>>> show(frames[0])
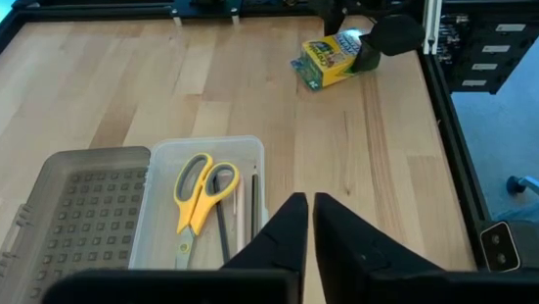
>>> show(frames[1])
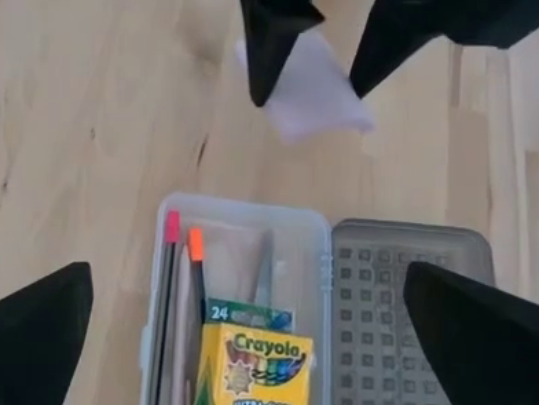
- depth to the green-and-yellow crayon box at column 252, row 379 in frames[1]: 0.276 meters
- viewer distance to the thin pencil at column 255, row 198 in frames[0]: 0.365 meters
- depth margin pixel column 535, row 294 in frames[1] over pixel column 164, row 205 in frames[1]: 0.126 meters
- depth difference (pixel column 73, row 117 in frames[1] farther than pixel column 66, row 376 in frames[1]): 0.236 meters
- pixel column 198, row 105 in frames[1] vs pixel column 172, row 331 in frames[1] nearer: pixel column 172, row 331 in frames[1]
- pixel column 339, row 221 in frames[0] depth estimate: 0.082 meters
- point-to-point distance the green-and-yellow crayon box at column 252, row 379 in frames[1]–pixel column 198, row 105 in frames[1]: 0.223 meters
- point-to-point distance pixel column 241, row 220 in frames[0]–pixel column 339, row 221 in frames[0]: 0.283 meters
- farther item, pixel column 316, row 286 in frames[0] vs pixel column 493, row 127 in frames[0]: pixel column 493, row 127 in frames[0]
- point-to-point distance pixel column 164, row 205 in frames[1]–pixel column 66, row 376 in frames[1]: 0.246 meters
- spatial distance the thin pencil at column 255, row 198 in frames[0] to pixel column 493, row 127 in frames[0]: 1.368 meters
